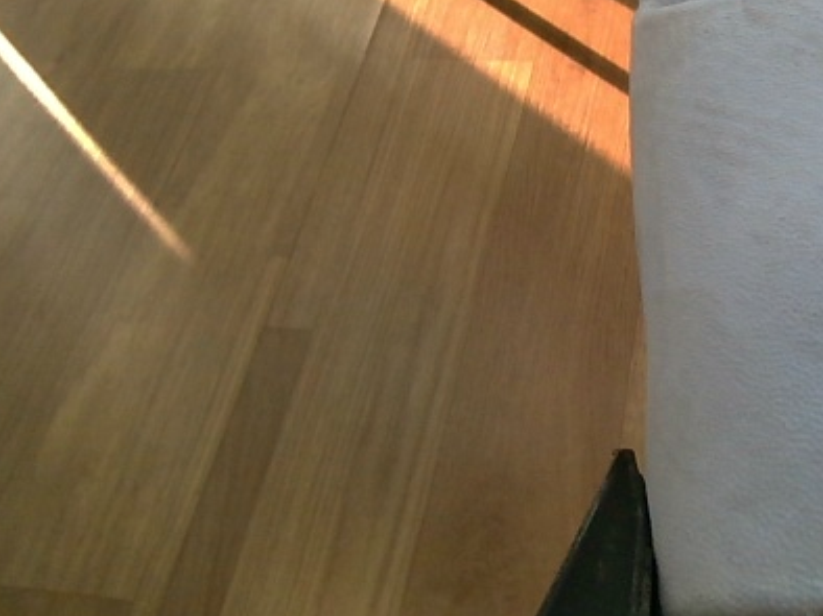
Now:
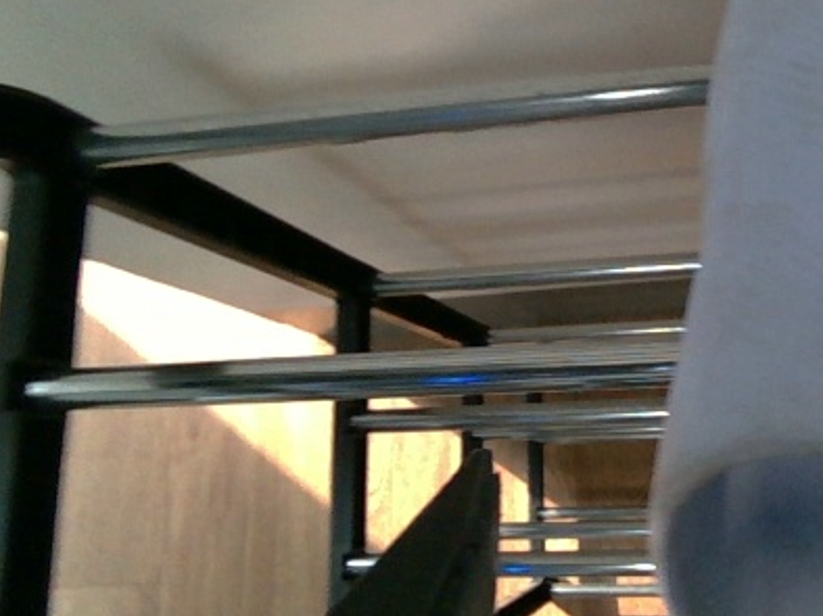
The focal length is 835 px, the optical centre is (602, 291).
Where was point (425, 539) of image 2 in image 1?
on the gripper
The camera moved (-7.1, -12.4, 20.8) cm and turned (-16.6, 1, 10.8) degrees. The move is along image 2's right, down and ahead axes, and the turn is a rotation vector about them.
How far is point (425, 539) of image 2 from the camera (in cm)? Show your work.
Match in image 1: it moves with the camera, so can't triangulate
Estimated depth ≈ 8.1 cm
